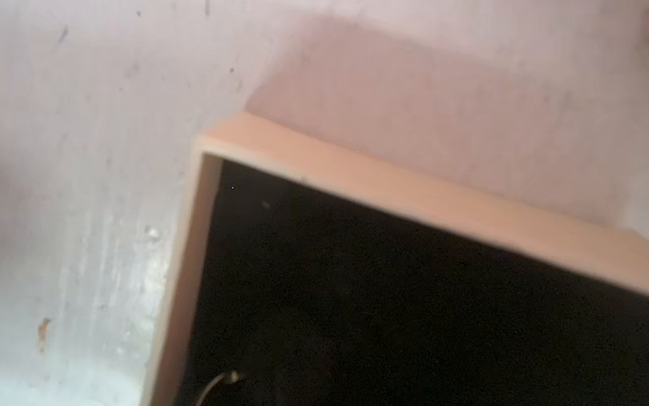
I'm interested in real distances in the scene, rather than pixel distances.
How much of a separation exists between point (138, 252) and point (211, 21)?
55 mm

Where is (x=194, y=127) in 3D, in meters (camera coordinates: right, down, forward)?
(-0.030, -0.016, 0.092)

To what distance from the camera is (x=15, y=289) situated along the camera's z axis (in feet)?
0.344

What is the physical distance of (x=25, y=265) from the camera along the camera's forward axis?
103mm

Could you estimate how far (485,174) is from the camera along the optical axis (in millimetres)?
96

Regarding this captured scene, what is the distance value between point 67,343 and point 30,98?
61 mm

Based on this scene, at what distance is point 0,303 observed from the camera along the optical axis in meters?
0.106

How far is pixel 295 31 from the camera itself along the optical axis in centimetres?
8.6

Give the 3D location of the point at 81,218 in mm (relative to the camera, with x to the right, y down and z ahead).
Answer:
(-60, 3, 99)

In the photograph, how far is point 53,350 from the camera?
0.361ft

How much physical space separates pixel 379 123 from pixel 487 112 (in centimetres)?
2.2

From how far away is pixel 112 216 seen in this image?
9.9cm

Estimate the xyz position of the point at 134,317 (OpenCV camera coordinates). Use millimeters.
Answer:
(-49, 27, 107)

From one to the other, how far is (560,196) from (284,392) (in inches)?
2.72

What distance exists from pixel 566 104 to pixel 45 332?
135 millimetres

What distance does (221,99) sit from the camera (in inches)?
3.57

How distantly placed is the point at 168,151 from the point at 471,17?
0.232 feet

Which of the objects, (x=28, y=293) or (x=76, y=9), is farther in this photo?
(x=28, y=293)

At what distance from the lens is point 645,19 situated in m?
0.088
